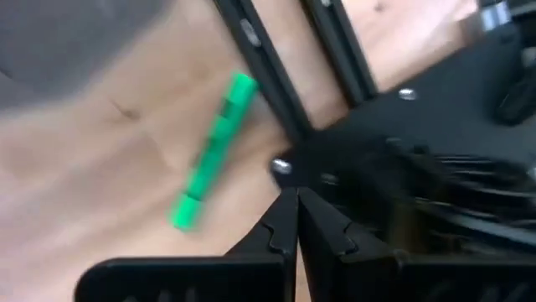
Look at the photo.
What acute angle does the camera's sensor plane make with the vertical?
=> 76°
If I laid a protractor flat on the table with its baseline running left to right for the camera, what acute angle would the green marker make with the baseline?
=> 63°
